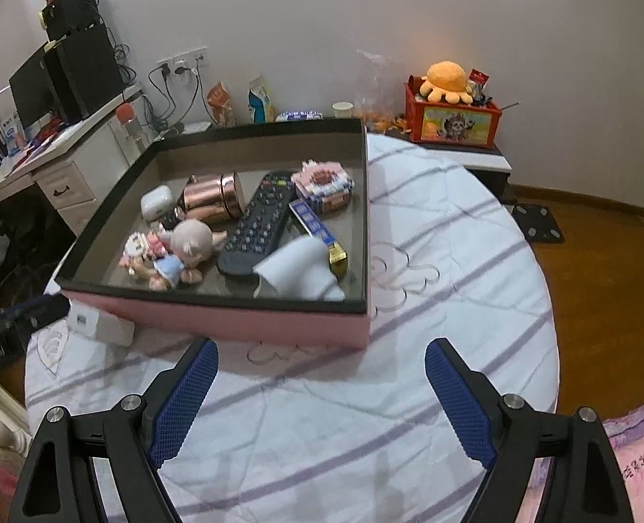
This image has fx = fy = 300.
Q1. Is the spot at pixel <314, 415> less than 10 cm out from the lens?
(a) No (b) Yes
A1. a

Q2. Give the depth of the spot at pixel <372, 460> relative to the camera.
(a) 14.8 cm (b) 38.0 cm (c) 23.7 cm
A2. a

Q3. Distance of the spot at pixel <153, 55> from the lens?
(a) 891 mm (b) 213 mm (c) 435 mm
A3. a

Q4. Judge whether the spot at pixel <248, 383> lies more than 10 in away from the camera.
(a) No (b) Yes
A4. a

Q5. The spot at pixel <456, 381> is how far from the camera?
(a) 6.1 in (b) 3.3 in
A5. b

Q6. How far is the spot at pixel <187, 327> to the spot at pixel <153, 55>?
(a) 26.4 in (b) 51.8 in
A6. b

